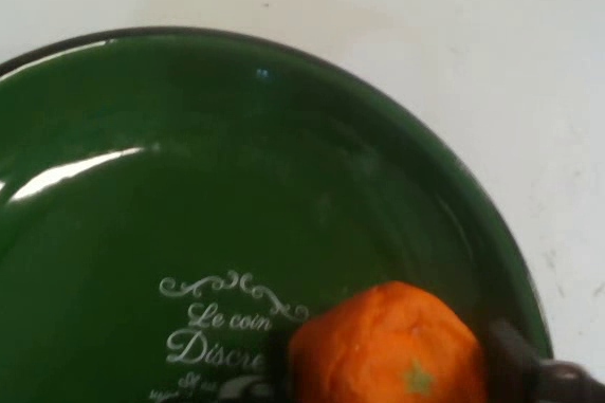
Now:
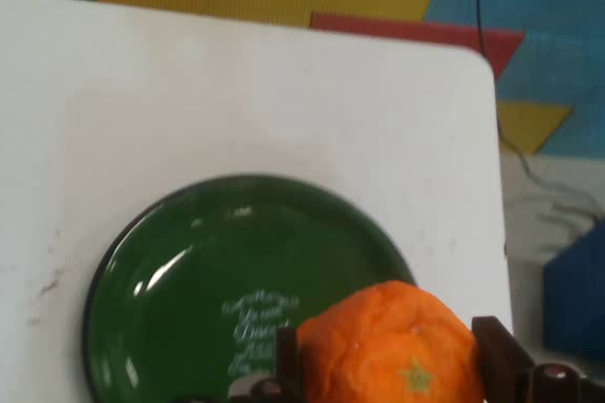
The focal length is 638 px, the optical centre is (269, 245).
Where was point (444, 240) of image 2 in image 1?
[586, 279]
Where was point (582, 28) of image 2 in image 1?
out of view
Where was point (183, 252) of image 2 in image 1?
[116, 155]
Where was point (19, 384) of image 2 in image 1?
out of view
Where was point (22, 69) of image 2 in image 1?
out of view
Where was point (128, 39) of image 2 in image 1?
out of view
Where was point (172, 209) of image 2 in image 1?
[118, 61]
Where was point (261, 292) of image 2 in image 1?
[246, 275]
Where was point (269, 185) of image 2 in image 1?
[316, 78]
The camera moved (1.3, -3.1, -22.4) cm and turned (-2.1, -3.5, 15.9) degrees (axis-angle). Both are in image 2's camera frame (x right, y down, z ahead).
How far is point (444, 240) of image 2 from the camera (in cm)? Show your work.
Same point in image 1: (586, 279)
Lens distortion: small
Without the rotation = (586, 279) rotated by (2.1, 3.5, -15.9) degrees = (630, 160)
Shift in x = 630 - 444 = 186 px
Pixels from centre = 630 - 269 = 361 px
Depth = (focal length * move right - pixels from centre * move ahead) / shift = (638 * 1.3 - 361 * (-22.4)) / 186 = (829.4 - (-8086.4)) / 186 = 8915.8 / 186 = 47.9 cm
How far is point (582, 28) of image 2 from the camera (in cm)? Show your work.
Same point in image 1: out of view, so can't triangulate
Estimated depth ~ 89.7 cm
